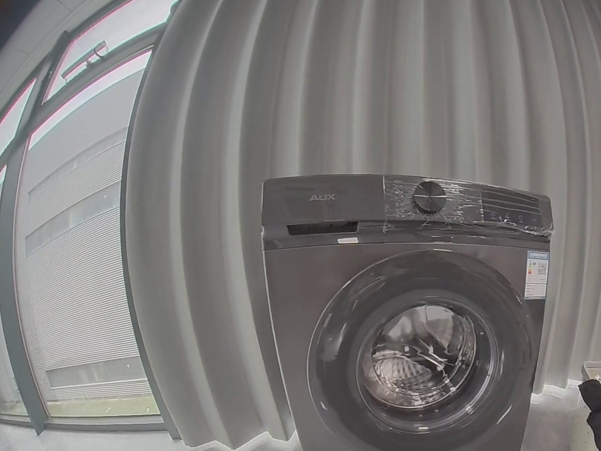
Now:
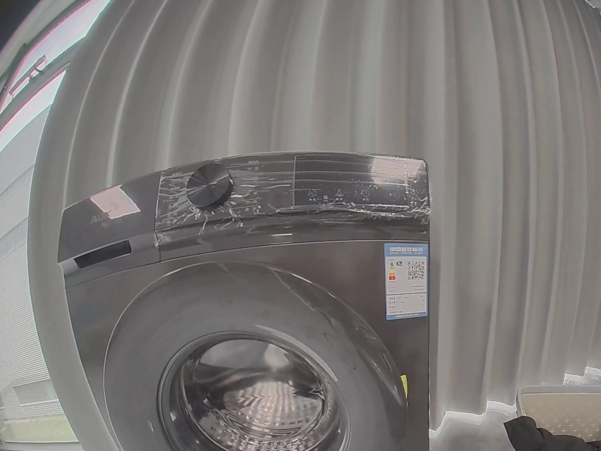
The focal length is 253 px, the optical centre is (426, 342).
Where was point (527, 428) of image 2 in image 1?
[596, 387]
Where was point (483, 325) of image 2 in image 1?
[546, 316]
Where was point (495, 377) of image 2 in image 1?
[552, 364]
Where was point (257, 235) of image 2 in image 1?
[457, 235]
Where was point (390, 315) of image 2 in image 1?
[526, 296]
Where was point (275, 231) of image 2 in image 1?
[469, 234]
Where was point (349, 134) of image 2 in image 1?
[449, 153]
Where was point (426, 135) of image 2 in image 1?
[509, 157]
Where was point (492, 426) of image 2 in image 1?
[549, 404]
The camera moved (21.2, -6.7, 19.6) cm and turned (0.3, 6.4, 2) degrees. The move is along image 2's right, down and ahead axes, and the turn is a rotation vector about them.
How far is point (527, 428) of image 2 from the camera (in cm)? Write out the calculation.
Same point in image 1: (596, 387)
Lens distortion: too large to triangulate
Depth by eye ≈ 50.6 cm
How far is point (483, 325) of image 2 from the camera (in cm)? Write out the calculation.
Same point in image 1: (546, 316)
Lens distortion: too large to triangulate
Depth by eye ≈ 98.8 cm
